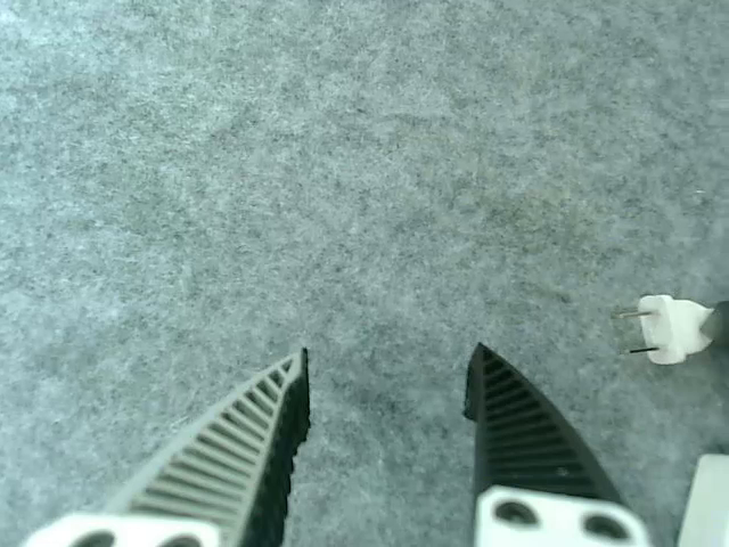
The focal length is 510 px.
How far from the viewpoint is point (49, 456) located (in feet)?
0.514

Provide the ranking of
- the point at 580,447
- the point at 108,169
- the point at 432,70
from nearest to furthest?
the point at 580,447, the point at 108,169, the point at 432,70

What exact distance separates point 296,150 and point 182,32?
0.206 ft

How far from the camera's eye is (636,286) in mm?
193

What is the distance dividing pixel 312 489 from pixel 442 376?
0.056 m

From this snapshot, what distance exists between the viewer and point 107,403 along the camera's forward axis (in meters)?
0.162

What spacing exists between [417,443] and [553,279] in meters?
0.077

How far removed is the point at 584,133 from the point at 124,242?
17.7 cm

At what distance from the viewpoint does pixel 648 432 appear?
18.2 cm

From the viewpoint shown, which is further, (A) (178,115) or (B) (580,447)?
(A) (178,115)

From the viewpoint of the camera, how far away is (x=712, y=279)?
7.81 inches

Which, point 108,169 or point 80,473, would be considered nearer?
point 80,473

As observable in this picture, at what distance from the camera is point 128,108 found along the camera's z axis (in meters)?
0.184

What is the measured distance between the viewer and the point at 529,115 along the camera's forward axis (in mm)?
204

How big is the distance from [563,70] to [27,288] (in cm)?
21.4

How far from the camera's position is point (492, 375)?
4.51 inches

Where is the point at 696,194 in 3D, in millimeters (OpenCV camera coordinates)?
(133, -31, 206)

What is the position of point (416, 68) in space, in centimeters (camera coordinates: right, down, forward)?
(2.1, -8.0, 20.3)

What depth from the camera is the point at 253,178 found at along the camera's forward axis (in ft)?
0.606

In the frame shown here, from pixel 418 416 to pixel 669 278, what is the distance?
110 mm

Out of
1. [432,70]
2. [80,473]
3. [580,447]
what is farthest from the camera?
[432,70]

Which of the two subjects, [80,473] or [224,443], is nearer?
[224,443]

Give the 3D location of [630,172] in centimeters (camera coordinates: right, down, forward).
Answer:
(10.6, -3.9, 20.5)
